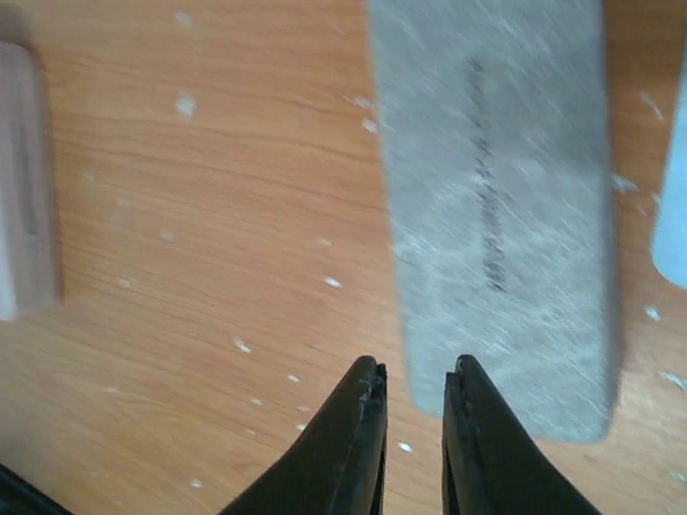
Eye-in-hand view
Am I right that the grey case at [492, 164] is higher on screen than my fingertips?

Yes.

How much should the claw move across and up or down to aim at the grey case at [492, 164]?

Right: 0.8 in / up: 0.7 in.

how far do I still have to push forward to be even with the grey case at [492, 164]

About 2.4 in.

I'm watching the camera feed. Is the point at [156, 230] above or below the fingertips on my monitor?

Above.

